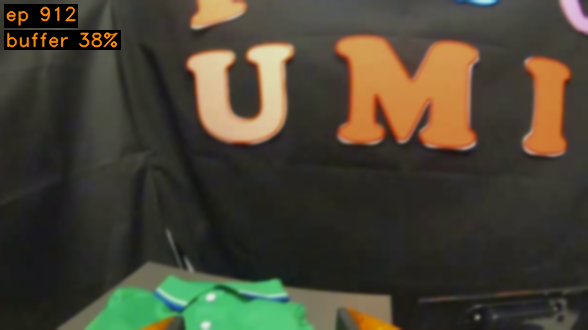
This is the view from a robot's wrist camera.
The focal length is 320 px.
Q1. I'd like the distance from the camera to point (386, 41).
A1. About 786 mm.

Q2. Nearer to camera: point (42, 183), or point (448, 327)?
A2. The nearer one is point (448, 327).

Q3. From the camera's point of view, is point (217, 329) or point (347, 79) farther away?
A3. point (347, 79)

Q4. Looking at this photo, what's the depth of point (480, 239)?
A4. Depth: 815 mm.

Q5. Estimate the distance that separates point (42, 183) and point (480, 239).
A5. Around 1324 mm, point to point.

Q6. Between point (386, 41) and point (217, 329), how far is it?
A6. Close to 843 mm.

